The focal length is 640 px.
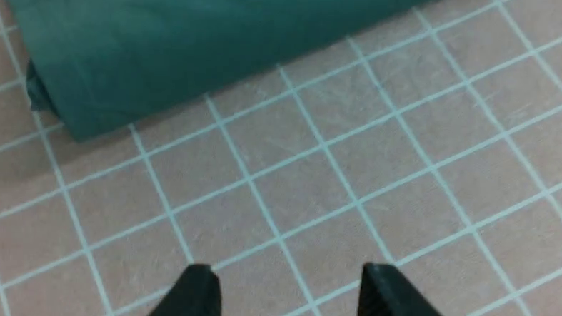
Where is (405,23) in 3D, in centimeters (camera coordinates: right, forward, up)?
(7.9, 40.8, 8.6)

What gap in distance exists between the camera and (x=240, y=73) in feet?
1.285

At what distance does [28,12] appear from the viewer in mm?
387

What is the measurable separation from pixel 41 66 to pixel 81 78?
2.2 centimetres

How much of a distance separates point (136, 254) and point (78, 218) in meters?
0.040

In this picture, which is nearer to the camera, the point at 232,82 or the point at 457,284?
the point at 457,284

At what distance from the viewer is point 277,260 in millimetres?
349

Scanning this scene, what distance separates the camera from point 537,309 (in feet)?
1.104

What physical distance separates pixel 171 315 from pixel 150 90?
293 mm

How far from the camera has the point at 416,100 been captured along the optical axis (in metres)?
0.388

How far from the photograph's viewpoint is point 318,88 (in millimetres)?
392

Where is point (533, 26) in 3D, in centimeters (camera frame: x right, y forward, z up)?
(15.8, 40.6, 8.3)

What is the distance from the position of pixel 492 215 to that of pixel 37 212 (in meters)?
0.253

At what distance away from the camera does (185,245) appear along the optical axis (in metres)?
0.353

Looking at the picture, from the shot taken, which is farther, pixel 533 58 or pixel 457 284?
pixel 533 58

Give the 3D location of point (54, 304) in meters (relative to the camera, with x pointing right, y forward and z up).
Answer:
(-0.119, 0.341, -0.077)

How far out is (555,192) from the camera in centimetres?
36.3

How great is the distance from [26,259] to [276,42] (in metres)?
0.186

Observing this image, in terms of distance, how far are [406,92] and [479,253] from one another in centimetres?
10.5

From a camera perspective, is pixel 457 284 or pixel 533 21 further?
pixel 533 21

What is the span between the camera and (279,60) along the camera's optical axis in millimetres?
395
